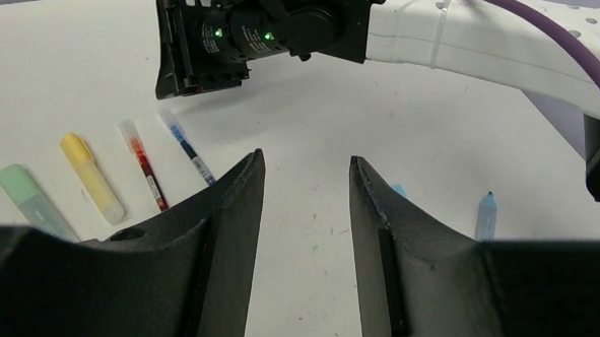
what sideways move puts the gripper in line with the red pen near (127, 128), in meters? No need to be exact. left by 0.24 m
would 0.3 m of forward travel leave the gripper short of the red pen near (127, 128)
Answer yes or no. no
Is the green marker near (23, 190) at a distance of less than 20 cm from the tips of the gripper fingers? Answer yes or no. no
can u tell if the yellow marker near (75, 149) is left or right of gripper left
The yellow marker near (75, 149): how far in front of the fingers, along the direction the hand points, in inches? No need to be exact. 7 in
